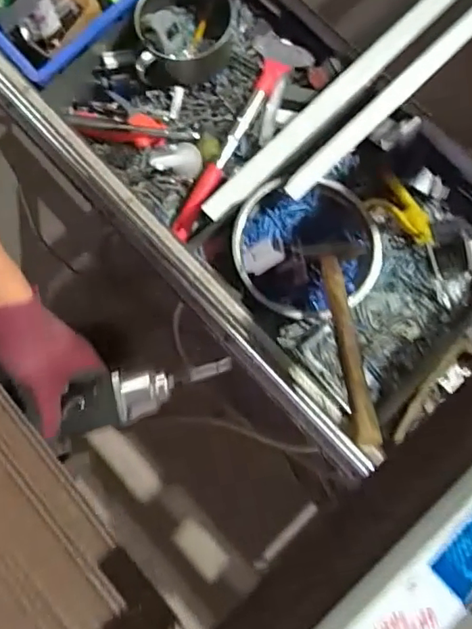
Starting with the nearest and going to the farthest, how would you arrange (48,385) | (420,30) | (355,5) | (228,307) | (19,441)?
(19,441), (48,385), (228,307), (420,30), (355,5)

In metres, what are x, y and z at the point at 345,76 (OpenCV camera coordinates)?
(0.162, -0.350, 0.744)

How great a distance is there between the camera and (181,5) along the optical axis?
79.2cm

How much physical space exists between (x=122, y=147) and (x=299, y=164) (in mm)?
285

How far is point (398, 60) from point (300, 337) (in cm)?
43.8

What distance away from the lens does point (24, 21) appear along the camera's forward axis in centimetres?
75.1

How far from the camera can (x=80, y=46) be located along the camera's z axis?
0.746m

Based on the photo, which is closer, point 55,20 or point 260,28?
point 55,20

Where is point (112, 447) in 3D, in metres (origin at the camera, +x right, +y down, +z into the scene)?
(-0.279, 0.288, 1.280)

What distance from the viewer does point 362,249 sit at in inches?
30.75

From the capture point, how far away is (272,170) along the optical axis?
753 mm

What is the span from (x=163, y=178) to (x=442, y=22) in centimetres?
49.0

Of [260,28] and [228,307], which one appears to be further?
[260,28]

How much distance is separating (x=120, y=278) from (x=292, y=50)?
0.682 meters

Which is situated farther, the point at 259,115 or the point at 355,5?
the point at 355,5

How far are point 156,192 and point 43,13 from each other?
1.048 ft

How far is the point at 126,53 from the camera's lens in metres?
0.799

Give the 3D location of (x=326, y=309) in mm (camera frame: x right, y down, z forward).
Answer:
(126, -12, 758)

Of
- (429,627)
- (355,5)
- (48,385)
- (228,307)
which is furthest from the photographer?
(355,5)

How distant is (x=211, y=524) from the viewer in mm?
1312

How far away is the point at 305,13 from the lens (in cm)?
79.7

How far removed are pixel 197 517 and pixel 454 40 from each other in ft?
3.657

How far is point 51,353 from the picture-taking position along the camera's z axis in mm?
519
